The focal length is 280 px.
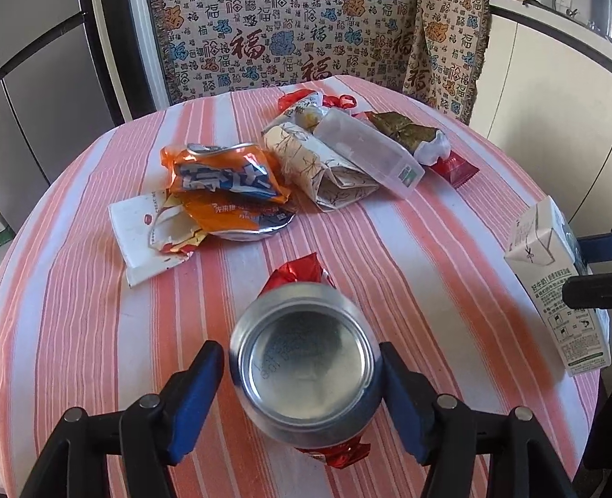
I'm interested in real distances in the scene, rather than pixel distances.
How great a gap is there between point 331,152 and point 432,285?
12.1 centimetres

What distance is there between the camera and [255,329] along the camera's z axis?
10.0 cm

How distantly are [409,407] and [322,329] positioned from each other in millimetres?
43

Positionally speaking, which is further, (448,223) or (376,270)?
(448,223)

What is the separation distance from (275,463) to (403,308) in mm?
117

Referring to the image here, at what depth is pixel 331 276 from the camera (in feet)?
0.587

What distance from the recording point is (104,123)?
0.738m

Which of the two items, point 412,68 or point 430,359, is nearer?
point 430,359

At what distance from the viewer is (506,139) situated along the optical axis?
26.77 inches

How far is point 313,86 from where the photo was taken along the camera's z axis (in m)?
0.419

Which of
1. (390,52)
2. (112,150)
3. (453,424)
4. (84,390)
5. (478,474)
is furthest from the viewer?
(390,52)

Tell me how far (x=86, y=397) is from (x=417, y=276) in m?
0.234

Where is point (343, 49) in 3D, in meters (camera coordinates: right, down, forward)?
(0.141, -0.728, 0.837)

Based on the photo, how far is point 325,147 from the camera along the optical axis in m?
0.210

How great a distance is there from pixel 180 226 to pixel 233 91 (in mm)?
902

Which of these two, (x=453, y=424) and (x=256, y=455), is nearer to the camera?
(x=453, y=424)

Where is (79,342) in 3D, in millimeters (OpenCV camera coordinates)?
(-157, 62, 141)

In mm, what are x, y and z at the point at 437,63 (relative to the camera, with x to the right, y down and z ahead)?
(482, -687, 789)

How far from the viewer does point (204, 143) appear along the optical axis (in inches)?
11.67

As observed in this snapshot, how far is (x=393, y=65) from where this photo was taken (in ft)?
3.016

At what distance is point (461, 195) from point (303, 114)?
16.8 cm

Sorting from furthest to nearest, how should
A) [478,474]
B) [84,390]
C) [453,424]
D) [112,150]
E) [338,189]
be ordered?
1. [112,150]
2. [338,189]
3. [84,390]
4. [478,474]
5. [453,424]

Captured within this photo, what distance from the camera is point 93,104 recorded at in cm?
67.1
